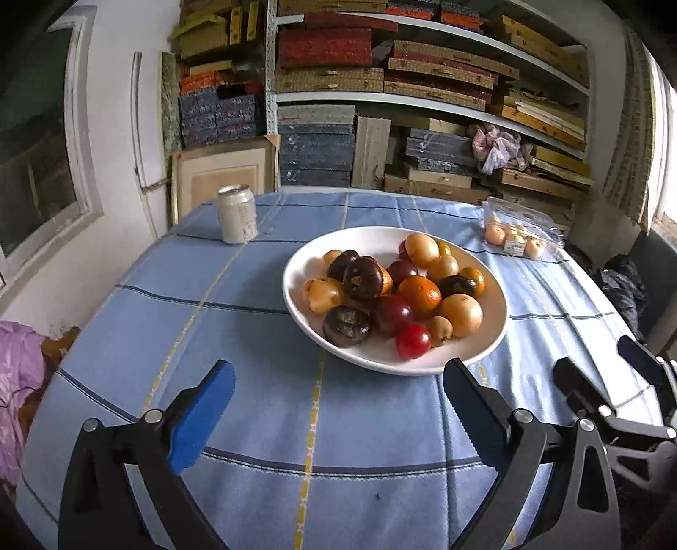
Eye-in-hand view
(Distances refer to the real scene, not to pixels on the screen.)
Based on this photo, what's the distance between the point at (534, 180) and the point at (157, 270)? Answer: The vector from the point at (534, 180) to the point at (157, 270) has a length of 156.0 centimeters.
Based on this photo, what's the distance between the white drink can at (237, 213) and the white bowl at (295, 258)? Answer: The vector from the white drink can at (237, 213) to the white bowl at (295, 258) has a length of 15.0 centimeters.
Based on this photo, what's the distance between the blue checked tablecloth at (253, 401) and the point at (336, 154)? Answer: The vector from the blue checked tablecloth at (253, 401) to the point at (336, 154) has a length of 128.9 centimeters.
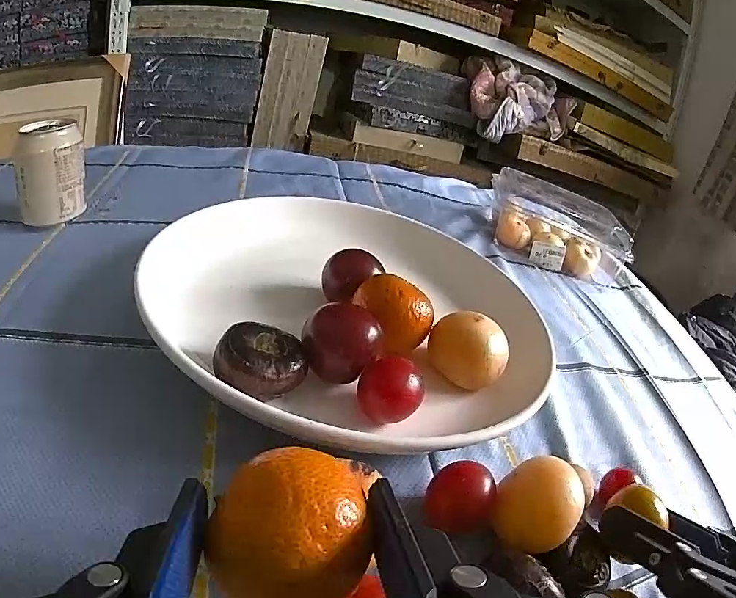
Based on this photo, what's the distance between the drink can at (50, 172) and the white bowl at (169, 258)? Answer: The vector from the drink can at (50, 172) to the white bowl at (169, 258) has a length of 16.1 centimeters.
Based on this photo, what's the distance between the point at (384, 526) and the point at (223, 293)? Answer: The vector from the point at (384, 526) to the point at (223, 293) has a length of 21.1 centimeters.
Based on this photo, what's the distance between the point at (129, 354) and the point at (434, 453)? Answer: The vector from the point at (129, 354) to the point at (434, 453) has a length of 17.0 centimeters.
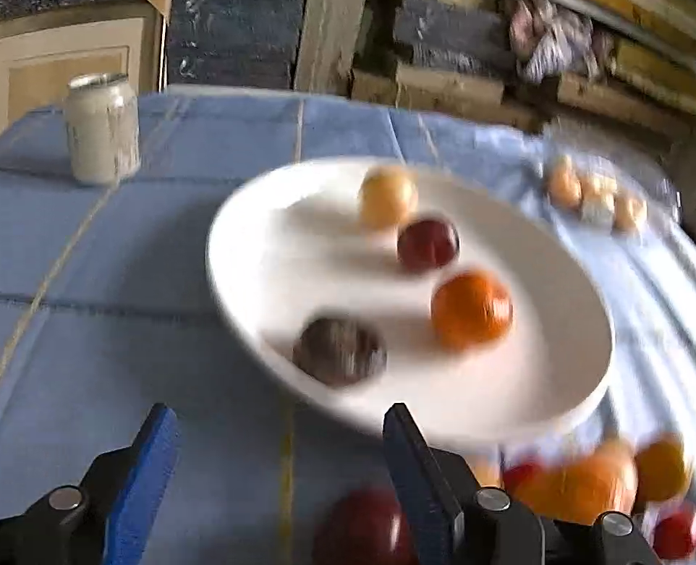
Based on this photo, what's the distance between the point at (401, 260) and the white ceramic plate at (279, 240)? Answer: The vector from the point at (401, 260) to the white ceramic plate at (279, 240) has a length of 8.0 centimeters.
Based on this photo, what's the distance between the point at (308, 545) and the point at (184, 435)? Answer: The vector from the point at (308, 545) to the point at (184, 435) has a length of 7.5 centimeters.
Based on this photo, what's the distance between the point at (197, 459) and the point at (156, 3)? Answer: The vector from the point at (197, 459) to the point at (156, 3) has a length of 124.0 centimeters.
